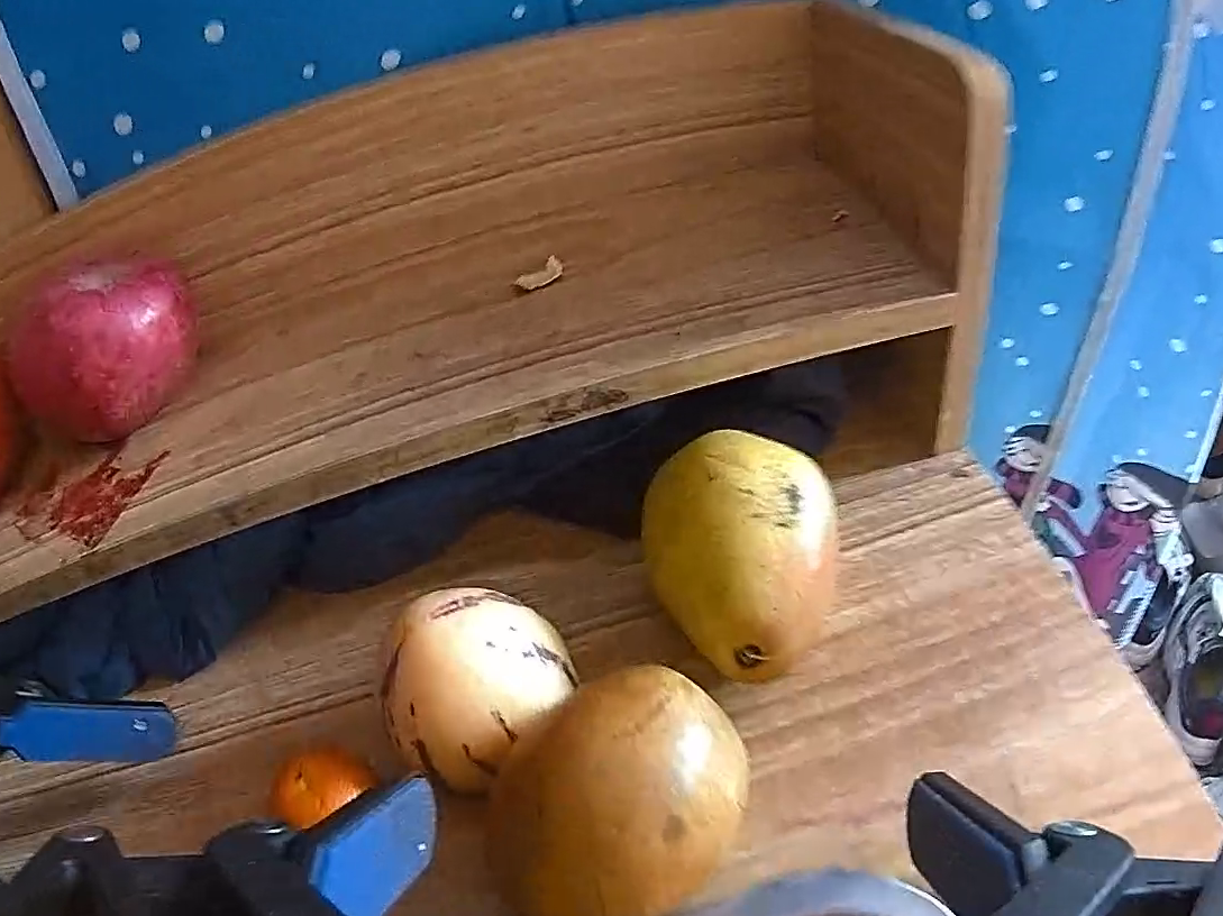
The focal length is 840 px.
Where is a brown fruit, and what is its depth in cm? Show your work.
Position in the image: (614, 815)
Edge pixels: (545, 727), (694, 893)
Size in the image = √((694 - 545)² + (893 - 727)²) = 223 px
Actual size ≈ 4.9 cm
Distance = focal length × actual size / size in the image = 840 × 4.9 / 223 = 18.5 cm
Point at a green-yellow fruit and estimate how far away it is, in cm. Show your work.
Position in the image: (739, 515)
Edge pixels: (740, 431), (740, 680)
Size in the image = 680 - 431 = 249 px
Actual size ≈ 6.7 cm
Distance = focal length × actual size / size in the image = 840 × 6.7 / 249 = 22.6 cm
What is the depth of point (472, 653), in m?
0.195
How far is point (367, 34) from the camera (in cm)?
22.3
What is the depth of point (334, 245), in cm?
26.5
